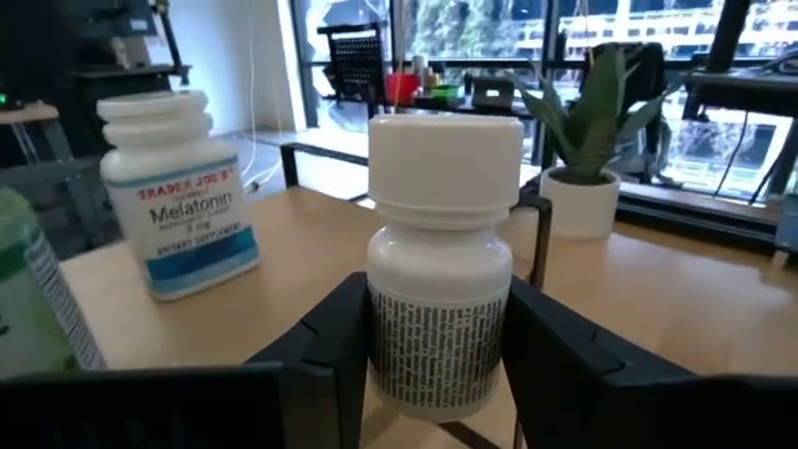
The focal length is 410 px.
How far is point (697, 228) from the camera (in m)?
0.521
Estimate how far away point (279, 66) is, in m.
3.801
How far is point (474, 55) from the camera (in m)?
3.320
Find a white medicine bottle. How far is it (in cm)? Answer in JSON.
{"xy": [444, 270], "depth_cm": 8.7}
